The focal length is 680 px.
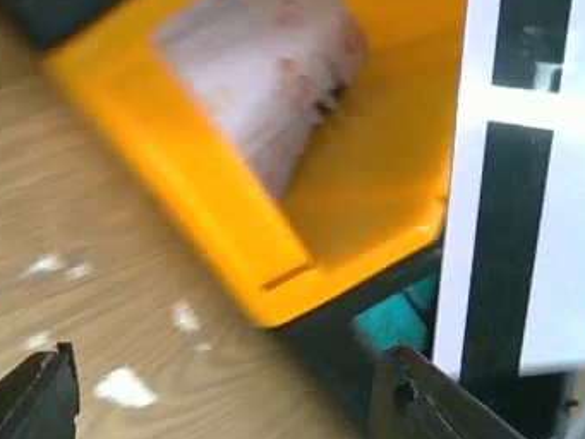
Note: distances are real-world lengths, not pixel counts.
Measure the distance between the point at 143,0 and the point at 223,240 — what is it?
8.2 cm

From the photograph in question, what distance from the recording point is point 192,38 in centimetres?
25.1

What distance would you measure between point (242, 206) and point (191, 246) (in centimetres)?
4.5

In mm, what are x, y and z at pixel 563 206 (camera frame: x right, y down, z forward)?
(50, -3, 132)

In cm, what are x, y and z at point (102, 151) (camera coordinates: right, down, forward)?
(-6.5, -2.3, 22.5)

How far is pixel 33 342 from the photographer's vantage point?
0.203 metres

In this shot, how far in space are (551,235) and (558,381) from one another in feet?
0.634

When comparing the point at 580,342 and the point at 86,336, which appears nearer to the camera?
the point at 580,342

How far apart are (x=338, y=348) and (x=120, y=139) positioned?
11.1 cm

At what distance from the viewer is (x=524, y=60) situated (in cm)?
11.9

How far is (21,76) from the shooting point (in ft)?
0.667

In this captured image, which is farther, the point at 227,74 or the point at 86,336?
the point at 227,74

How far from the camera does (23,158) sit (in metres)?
0.203

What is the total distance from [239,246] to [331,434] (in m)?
0.125

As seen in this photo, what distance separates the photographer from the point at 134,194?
0.769 feet

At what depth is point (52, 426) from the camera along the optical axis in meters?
0.086

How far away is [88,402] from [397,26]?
223 millimetres

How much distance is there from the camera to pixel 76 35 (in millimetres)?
176

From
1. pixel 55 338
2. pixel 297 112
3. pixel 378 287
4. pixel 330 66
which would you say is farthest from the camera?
pixel 330 66

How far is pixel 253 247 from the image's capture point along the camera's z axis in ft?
0.734

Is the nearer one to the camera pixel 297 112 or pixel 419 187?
pixel 419 187

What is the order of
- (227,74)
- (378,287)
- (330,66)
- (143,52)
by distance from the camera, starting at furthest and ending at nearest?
(330,66)
(227,74)
(378,287)
(143,52)

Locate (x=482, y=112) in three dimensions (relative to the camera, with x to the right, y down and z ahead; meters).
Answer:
(0.033, -0.019, 0.122)
